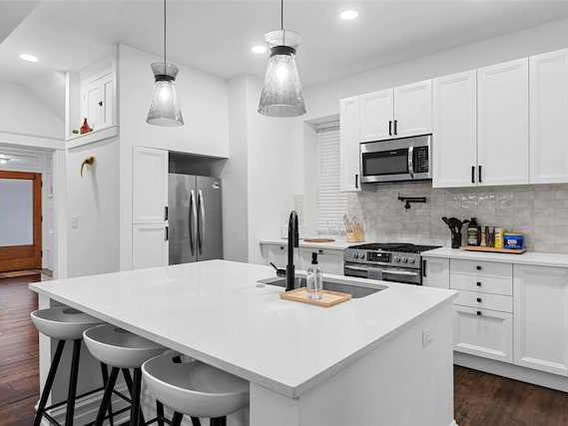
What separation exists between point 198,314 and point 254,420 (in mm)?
570

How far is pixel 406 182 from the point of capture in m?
3.77

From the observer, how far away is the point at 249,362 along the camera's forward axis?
1.06 meters

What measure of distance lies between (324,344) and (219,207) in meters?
3.63

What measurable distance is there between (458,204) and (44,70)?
4.63 metres

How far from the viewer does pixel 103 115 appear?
13.1ft

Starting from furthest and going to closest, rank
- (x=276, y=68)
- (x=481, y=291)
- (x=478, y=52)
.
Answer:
(x=478, y=52) > (x=481, y=291) > (x=276, y=68)

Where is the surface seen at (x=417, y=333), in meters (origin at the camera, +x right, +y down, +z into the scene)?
(0.53, 0.48, 1.55)

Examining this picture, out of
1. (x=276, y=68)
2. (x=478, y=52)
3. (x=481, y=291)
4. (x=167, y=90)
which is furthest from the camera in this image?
(x=478, y=52)

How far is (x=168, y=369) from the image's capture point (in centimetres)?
148

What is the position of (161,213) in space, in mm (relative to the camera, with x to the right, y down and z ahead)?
(-1258, 10, 4067)

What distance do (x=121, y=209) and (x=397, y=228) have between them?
2.75 metres

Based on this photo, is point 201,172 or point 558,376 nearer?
point 558,376

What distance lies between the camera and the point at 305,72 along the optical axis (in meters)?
4.36

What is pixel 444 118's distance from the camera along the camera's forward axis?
3368 mm

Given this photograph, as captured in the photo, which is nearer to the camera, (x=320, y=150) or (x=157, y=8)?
(x=157, y=8)

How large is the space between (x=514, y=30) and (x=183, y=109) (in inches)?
127

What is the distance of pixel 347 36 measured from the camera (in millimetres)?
3477

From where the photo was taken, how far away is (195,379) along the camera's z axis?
4.69 feet

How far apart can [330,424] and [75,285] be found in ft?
5.45

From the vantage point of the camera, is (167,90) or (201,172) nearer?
(167,90)

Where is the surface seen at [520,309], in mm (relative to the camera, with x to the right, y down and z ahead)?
(1692, 692, 2754)

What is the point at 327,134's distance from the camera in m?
4.94
